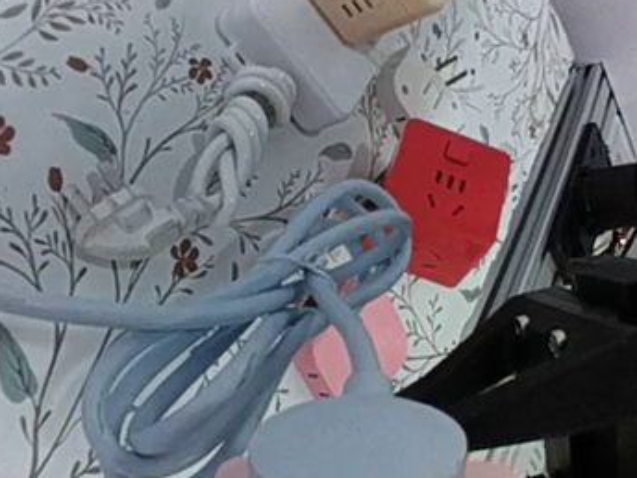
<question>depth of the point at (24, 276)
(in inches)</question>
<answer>8.5</answer>
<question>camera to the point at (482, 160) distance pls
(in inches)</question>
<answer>12.5</answer>
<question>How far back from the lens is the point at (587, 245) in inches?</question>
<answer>22.2</answer>
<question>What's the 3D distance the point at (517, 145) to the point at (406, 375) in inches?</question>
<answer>9.4</answer>
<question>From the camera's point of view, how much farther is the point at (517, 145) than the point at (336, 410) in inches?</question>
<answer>15.8</answer>
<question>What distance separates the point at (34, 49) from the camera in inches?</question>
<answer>8.9</answer>
